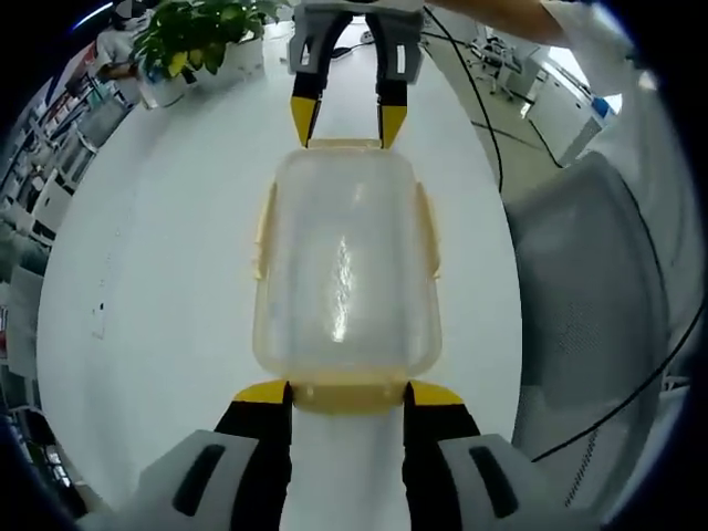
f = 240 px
Question: How far from the camera would you say the spot at pixel column 339, row 449 is in inches? A rough figure will do.
Answer: 7 in

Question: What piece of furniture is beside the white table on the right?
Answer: A grey chair is next to the table on the right side.

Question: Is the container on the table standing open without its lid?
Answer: No, the container has its lid on.

Question: Which one is closer to the lens, the spot at pixel column 438, row 349 or the end latch seen at column 347, row 394, in this image?
Answer: The end latch seen at column 347, row 394

Question: Given the spot at pixel column 304, row 246 and the spot at pixel column 240, row 256, return the one closer to the camera.
Answer: The spot at pixel column 304, row 246

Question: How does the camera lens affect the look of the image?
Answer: Wide fisheye distortion with dark corners.

Question: How far does the spot at pixel column 310, row 110 lie from the point of view of this shot in inches? A rough figure will do.
Answer: 6 in

